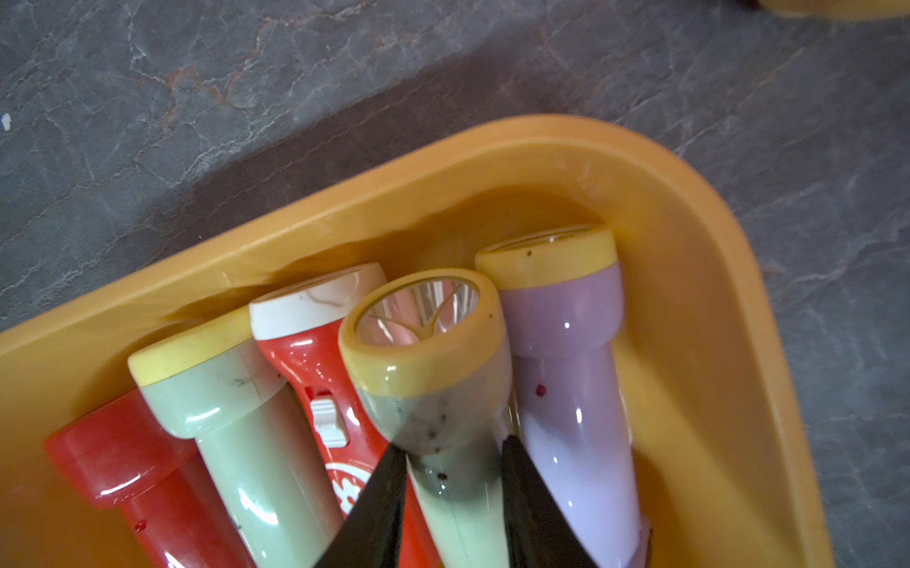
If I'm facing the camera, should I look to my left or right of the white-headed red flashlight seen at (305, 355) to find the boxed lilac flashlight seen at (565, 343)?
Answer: Left.
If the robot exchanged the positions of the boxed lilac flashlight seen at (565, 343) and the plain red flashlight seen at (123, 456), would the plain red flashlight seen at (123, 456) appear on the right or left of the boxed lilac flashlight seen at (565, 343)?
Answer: Right.
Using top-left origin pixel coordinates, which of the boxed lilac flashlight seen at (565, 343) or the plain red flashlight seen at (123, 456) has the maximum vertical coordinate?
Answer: The plain red flashlight.
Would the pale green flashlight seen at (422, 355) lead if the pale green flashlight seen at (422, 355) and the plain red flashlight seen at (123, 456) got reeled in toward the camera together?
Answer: Yes.
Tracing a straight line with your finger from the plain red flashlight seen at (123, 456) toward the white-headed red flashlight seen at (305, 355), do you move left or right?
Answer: Right.
